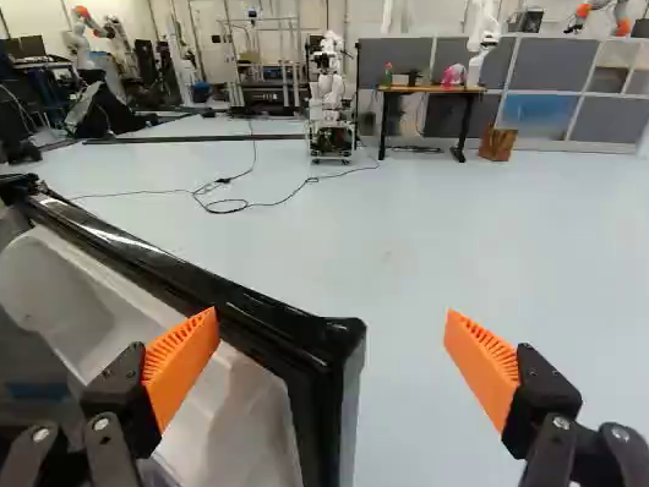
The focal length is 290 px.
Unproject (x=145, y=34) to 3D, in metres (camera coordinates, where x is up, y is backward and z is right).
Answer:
(5.081, -7.285, -4.359)

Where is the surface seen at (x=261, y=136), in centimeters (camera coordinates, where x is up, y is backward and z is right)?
(156.3, -435.4, -91.5)

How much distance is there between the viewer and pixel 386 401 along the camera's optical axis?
35.81 inches

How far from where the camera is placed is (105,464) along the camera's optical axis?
89mm

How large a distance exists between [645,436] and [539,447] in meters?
1.247

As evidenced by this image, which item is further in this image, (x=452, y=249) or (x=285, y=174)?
(x=285, y=174)

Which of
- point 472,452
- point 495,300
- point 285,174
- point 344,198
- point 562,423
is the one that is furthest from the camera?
point 285,174

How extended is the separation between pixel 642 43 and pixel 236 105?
5.778 metres

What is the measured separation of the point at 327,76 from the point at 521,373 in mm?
2963

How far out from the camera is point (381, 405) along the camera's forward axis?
35.40 inches

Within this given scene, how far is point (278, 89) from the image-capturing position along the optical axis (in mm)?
5539

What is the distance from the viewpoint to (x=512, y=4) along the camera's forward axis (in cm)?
628.6

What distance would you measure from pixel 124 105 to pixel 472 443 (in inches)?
228.09

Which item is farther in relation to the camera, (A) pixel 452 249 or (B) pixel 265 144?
(B) pixel 265 144

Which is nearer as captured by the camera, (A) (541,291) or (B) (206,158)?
(A) (541,291)

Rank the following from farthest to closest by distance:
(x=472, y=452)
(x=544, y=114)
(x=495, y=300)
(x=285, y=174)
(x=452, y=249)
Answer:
(x=544, y=114) → (x=285, y=174) → (x=452, y=249) → (x=495, y=300) → (x=472, y=452)

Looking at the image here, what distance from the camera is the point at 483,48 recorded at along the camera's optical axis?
2722 mm

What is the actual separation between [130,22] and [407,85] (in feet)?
23.887

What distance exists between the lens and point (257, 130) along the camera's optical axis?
4703mm

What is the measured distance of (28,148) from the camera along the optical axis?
3.381 metres

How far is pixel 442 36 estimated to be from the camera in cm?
308.6

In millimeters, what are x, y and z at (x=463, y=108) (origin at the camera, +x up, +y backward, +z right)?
(1584, -3400, 1635)

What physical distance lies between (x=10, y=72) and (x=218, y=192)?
15.625ft
